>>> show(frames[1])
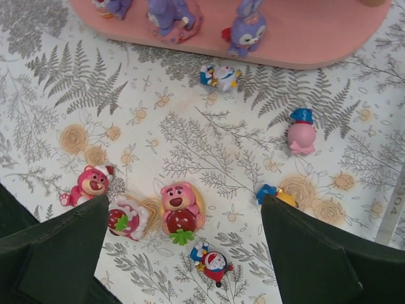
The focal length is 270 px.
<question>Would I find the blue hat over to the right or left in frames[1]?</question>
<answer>right</answer>
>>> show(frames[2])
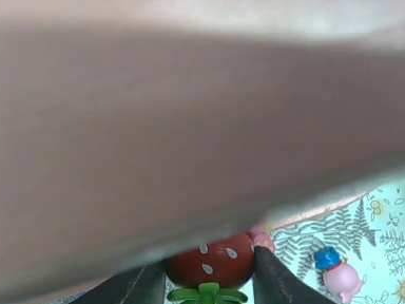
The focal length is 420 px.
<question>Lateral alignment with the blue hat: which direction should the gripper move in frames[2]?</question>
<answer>right</answer>
